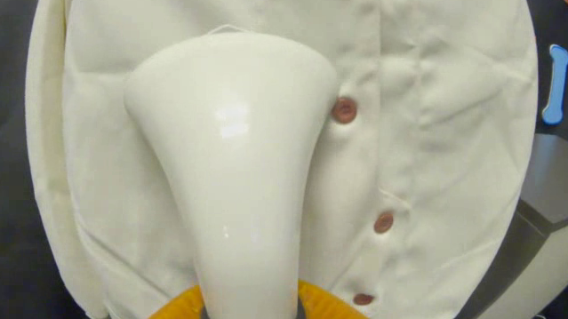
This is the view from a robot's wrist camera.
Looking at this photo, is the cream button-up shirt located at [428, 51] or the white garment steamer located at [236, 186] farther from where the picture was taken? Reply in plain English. Ranking the cream button-up shirt located at [428, 51] and the white garment steamer located at [236, 186] by depth, the farther comes out as the cream button-up shirt.
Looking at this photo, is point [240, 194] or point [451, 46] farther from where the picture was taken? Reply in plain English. Ranking point [240, 194] and point [451, 46] by depth, the farther comes out as point [451, 46].
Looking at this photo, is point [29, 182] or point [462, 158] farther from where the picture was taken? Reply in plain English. Ranking point [29, 182] and point [462, 158] by depth, the farther comes out as point [29, 182].
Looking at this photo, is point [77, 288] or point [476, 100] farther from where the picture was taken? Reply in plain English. Ranking point [77, 288] and point [476, 100] by depth, the farther comes out as point [77, 288].
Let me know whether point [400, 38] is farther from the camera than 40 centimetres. No
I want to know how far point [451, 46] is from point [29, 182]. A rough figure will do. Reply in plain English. Point [451, 46] and point [29, 182] sit about 45 centimetres from each other.
